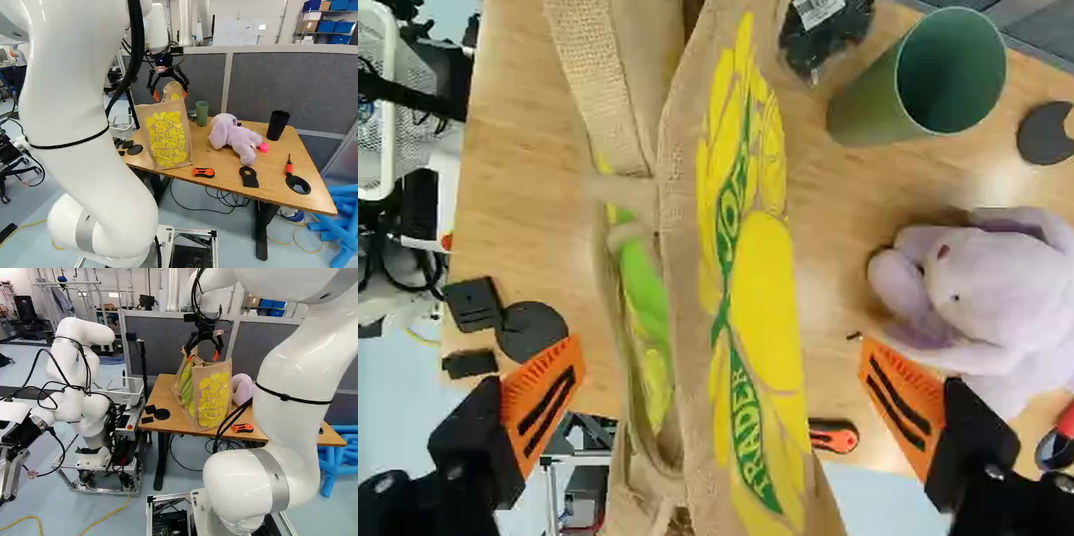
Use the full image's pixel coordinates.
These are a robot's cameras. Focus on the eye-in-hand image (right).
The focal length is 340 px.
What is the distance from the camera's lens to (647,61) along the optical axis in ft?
0.481

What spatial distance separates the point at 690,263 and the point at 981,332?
305 mm

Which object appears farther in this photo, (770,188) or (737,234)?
(770,188)

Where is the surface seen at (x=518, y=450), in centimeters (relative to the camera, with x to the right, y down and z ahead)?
(-7.1, 6.5, 12.1)

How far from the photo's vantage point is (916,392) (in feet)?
0.429

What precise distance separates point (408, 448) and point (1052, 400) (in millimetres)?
1927

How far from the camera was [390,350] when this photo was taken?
1.205m

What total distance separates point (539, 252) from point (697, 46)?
371 mm

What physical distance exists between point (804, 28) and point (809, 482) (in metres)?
0.452

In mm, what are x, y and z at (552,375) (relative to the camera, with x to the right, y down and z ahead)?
(-70, 46, 146)

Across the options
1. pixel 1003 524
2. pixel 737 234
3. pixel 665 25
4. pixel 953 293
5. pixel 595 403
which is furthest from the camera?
pixel 595 403

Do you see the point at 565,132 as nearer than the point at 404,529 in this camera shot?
No

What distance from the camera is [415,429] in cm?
127.8

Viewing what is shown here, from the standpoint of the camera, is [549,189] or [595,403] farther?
[595,403]

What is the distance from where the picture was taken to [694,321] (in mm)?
167

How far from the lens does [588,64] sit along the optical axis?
13.7cm

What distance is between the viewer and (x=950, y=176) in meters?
0.433

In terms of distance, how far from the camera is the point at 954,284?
0.327 metres

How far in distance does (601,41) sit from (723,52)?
0.059 meters

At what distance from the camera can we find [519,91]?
39.5 cm

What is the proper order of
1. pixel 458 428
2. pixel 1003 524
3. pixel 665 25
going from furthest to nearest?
1. pixel 665 25
2. pixel 458 428
3. pixel 1003 524

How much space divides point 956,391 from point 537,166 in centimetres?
45.2

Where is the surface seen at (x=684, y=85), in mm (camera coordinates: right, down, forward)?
(-13, -74, 140)
